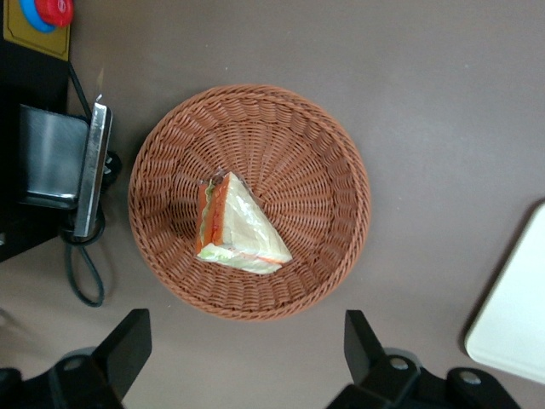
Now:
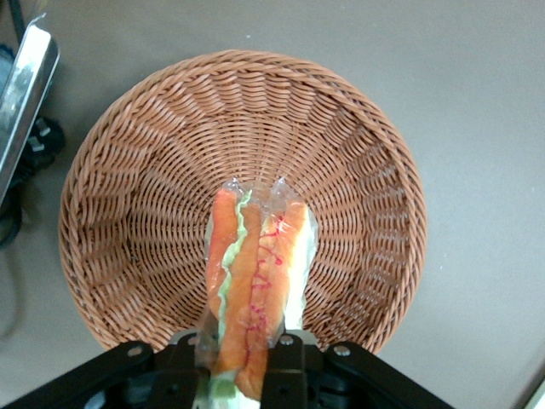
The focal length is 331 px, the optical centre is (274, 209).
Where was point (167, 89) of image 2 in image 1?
[178, 121]
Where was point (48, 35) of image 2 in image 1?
[105, 107]
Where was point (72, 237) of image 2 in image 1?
[139, 224]
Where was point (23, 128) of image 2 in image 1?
[100, 163]
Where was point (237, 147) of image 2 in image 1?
[231, 148]
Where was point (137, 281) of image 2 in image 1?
[183, 248]
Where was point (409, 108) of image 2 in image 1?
[351, 95]
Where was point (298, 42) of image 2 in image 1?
[262, 64]
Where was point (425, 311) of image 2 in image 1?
[391, 242]
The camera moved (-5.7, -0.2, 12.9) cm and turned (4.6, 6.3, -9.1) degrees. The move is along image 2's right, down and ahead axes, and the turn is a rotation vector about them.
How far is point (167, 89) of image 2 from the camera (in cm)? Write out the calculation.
Match in image 1: (178, 121)
Lens distortion: small
Corrected for the turn = (178, 121) rotated by (-4.6, -6.3, 9.1) degrees = (153, 129)
Shift in y = 129 - 89 = 40 px
Pixels from centre = 129 - 209 = -80 px
Depth = (focal length * move down - pixels from centre * move ahead) / shift = (331 * (-0.2) - (-80) * 12.9) / 40 = (-66.2 - (-1032)) / 40 = 965.8 / 40 = 24.1 cm
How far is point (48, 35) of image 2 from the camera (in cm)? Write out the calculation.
Match in image 1: (105, 107)
Lens distortion: small
Corrected for the turn = (105, 107) rotated by (-4.6, -6.3, 9.1) degrees = (79, 101)
Shift in y = 101 - 35 = 66 px
Pixels from centre = 101 - 209 = -108 px
Depth = (focal length * move down - pixels from centre * move ahead) / shift = (331 * (-0.2) - (-108) * 12.9) / 66 = (-66.2 - (-1393.2)) / 66 = 1327 / 66 = 20.1 cm
